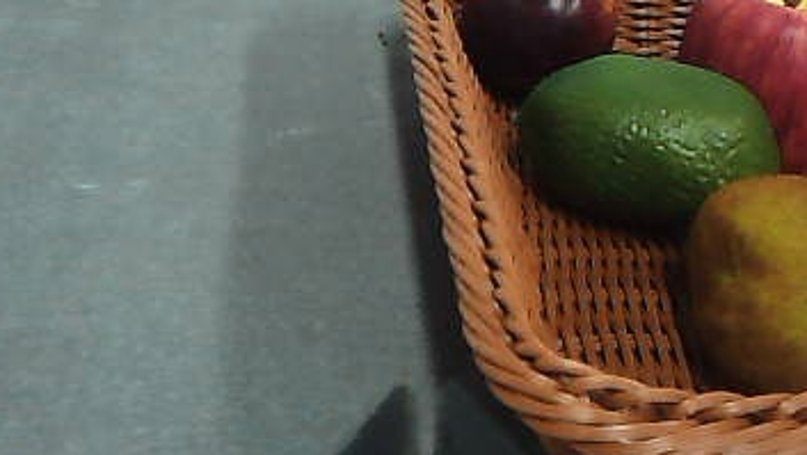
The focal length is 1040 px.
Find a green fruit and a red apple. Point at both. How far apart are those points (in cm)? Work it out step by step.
Green fruit: pixel (627, 140), depth ~ 32.6 cm
Red apple: pixel (801, 37), depth ~ 34.8 cm
Gap in the image plane ~ 7.1 cm
Depth gap = 34.8 - 32.6 = 2.2 cm
Total distance = sqrt(gap in the image plane**2 + depth gap**2) = sqrt(7.1**2 + 2.2**2) = 7.4 cm
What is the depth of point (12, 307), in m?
0.311
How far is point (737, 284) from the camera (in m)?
0.280
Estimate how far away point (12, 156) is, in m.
0.379
